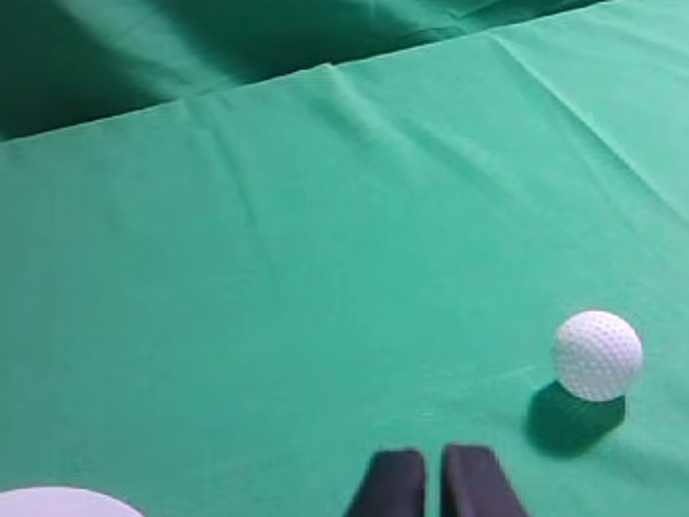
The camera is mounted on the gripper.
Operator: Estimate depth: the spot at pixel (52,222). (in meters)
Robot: Roughly 0.540 m from the viewpoint.
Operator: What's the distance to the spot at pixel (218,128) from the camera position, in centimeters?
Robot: The depth is 59.6 cm.
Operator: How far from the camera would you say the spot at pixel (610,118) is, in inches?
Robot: 22.1 in or so.
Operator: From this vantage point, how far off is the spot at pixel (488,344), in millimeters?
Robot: It's 434 mm away.
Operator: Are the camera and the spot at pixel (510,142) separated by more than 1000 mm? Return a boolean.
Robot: false
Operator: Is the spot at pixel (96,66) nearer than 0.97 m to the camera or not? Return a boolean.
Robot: true
